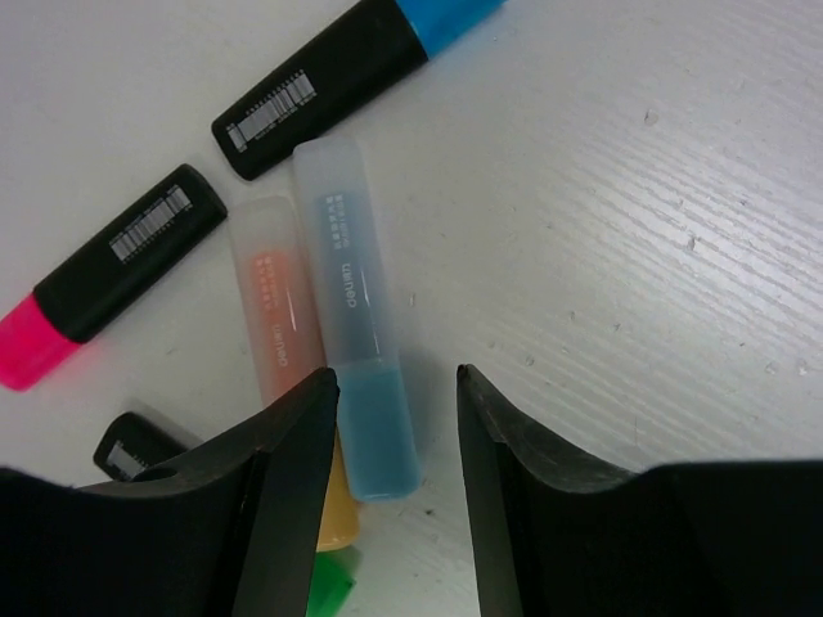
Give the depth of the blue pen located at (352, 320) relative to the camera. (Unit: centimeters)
About 16.2 cm.

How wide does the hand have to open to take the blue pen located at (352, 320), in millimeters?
About 22 mm.

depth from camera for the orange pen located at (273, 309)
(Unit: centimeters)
About 16.7 cm.

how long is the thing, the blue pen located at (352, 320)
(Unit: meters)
About 0.118 m.

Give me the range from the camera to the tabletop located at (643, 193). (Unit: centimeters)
About 15.4 cm.

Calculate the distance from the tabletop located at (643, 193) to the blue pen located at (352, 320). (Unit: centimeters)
About 9.8 cm.

